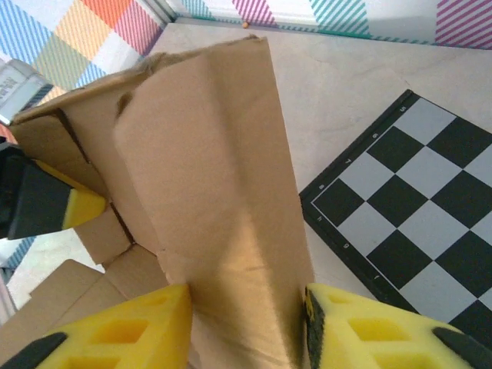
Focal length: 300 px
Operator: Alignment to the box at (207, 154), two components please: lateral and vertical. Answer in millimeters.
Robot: left 9 and up 50
